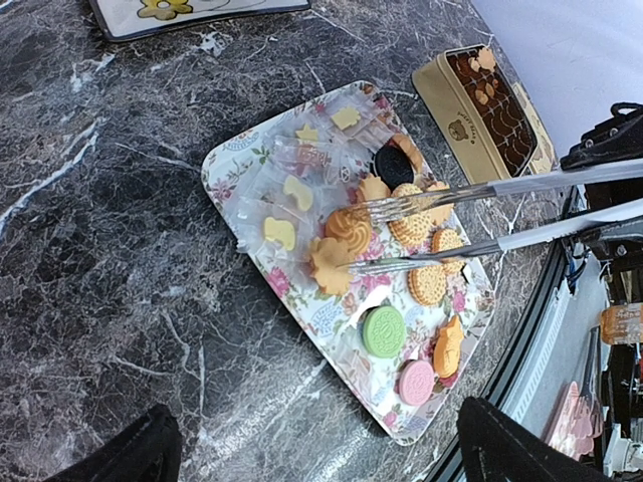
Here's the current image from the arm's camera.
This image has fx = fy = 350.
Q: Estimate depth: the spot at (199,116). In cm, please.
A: 23.7 centimetres
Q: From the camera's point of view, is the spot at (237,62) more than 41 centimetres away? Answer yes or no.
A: no
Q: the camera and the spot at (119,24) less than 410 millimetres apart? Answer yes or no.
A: yes
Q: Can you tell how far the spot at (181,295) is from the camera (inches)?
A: 8.2 inches
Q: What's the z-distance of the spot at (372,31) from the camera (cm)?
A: 36.8 centimetres
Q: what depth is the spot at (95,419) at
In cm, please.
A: 16.4 centimetres
